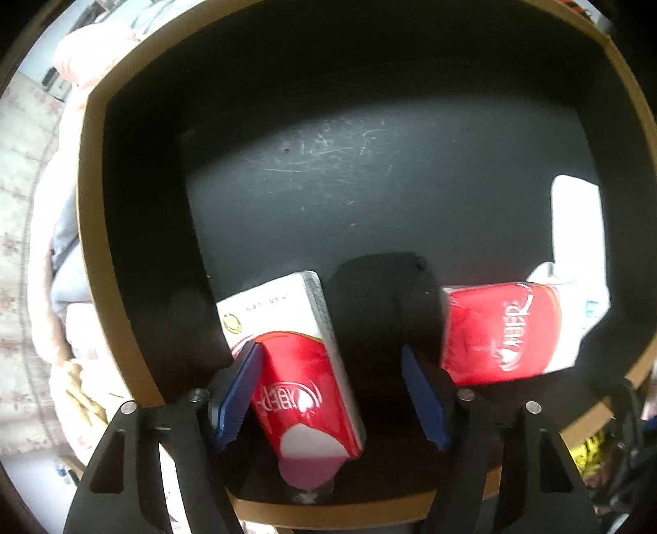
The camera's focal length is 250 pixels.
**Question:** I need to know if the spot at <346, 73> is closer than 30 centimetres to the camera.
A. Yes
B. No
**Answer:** A

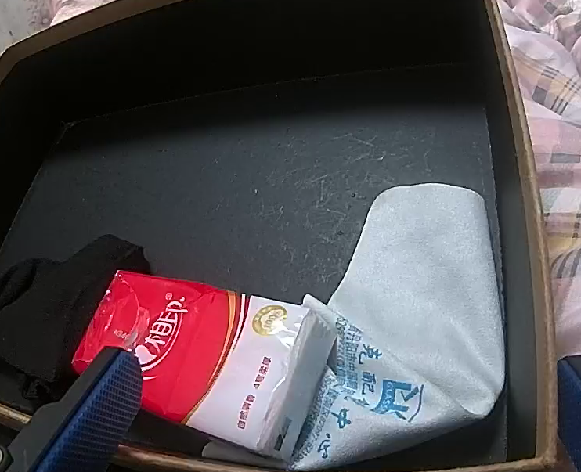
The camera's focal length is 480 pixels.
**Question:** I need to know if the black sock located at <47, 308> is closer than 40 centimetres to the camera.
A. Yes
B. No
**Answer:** A

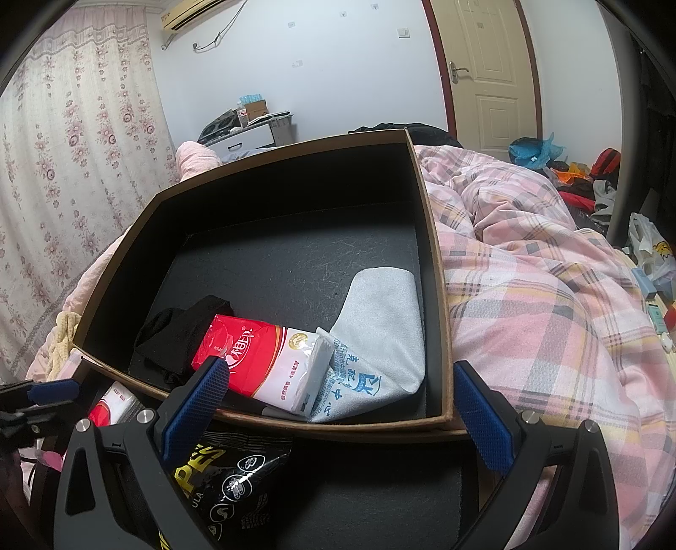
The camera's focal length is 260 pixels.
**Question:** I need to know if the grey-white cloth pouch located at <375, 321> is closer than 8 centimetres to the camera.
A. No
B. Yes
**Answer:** A

